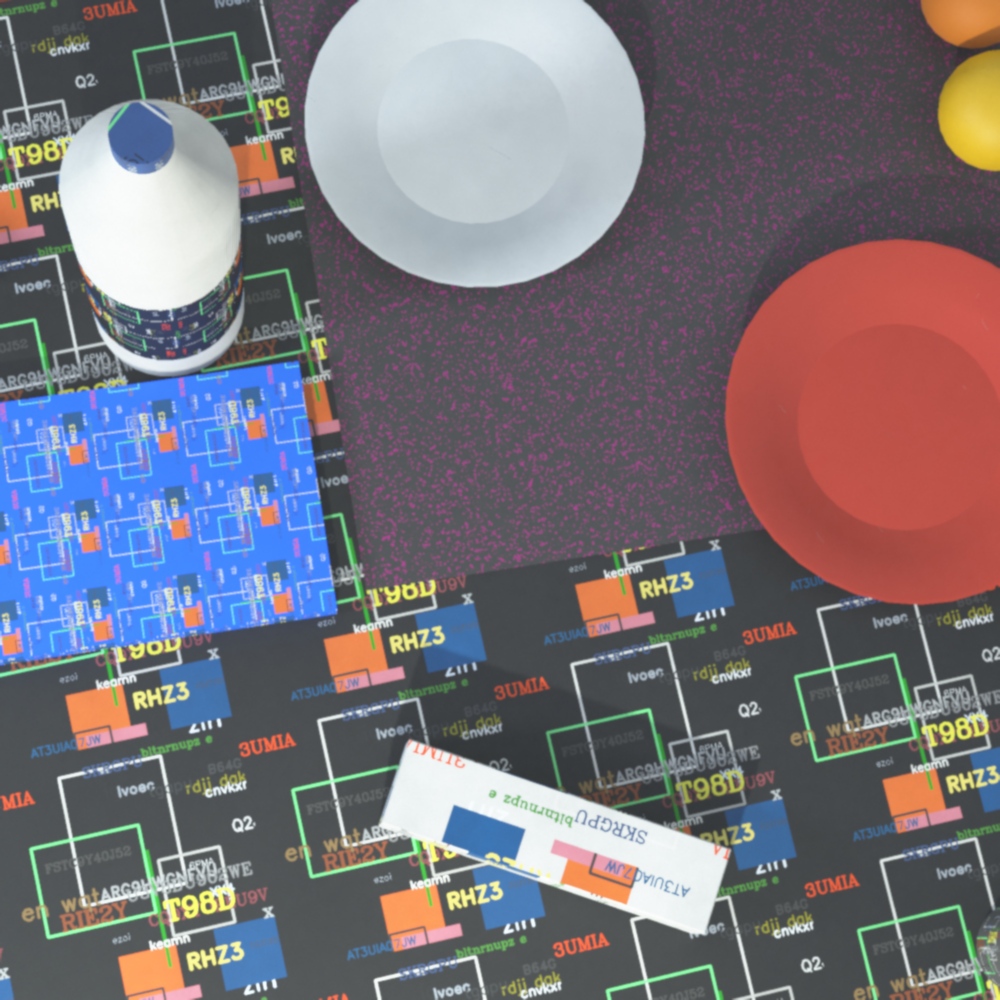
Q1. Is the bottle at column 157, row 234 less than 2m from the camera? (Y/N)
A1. Y

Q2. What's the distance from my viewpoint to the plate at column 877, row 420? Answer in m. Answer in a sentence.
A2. Seen from the camera, the plate at column 877, row 420 lies at a depth of 1.45m.

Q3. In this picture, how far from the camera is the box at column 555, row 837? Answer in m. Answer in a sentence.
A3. The range from the camera to the box at column 555, row 837 is 1.35m.

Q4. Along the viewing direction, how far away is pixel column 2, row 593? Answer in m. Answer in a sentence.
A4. From the lens, pixel column 2, row 593 is about 1.37m away.

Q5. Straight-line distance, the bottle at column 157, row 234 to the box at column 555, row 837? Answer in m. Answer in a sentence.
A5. Between the bottle at column 157, row 234 and the box at column 555, row 837, the distance is 0.41m.

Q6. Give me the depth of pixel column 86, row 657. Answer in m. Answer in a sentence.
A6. In camera coordinates, pixel column 86, row 657 has a depth of 1.39m.

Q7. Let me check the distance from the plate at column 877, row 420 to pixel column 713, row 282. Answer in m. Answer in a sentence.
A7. The estimated distance from pixel column 713, row 282 to the plate at column 877, row 420 is 0.13m.

